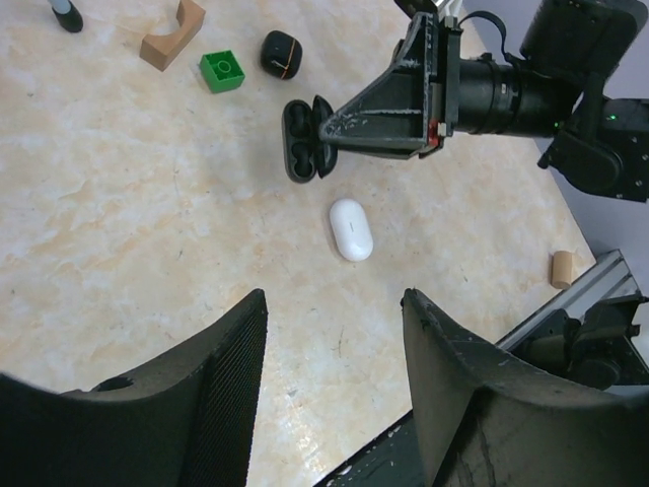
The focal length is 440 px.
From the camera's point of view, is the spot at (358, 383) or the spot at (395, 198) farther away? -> the spot at (395, 198)
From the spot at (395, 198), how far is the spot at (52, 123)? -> 13.8 inches
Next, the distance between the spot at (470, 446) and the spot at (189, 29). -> 17.9 inches
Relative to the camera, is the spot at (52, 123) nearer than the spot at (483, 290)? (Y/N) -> Y
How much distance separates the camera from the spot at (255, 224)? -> 16.7 inches
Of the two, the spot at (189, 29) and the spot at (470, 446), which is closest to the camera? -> the spot at (470, 446)
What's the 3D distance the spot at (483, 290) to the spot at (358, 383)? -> 8.5 inches
